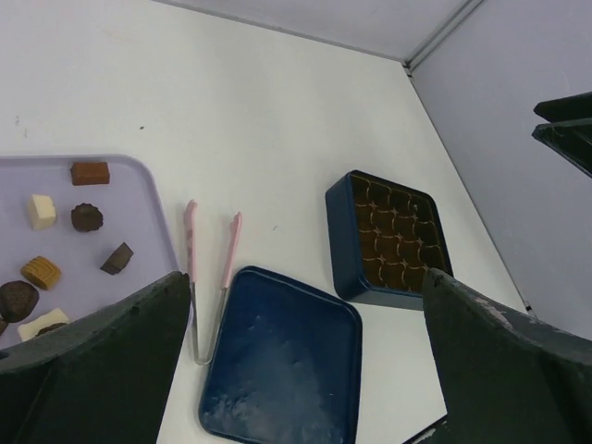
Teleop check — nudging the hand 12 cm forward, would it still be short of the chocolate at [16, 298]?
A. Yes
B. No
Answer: B
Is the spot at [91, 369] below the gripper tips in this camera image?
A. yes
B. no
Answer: A
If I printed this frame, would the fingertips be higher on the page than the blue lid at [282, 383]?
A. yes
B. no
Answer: A
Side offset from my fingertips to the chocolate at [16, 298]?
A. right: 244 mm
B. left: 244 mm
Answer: B
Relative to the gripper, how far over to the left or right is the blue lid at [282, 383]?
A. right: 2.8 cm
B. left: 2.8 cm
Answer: B
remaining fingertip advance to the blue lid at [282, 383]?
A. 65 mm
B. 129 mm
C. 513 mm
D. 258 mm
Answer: A
